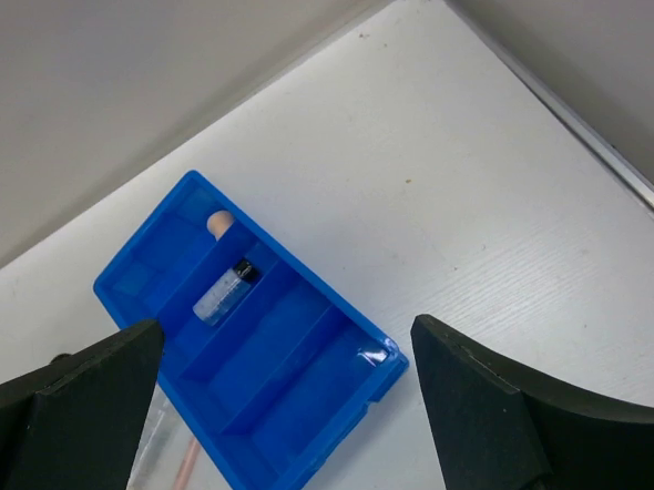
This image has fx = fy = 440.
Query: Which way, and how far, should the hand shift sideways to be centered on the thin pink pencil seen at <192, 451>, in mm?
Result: For the thin pink pencil seen at <192, 451>: 122 millimeters to the left.
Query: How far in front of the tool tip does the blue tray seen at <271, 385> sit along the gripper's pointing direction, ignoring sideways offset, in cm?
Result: Roughly 11.8 centimeters ahead of the tips.
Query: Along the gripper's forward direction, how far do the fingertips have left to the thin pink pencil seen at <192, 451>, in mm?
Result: I'd say 83 millimeters.
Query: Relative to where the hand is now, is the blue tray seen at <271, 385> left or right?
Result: Pretty sure it's left.
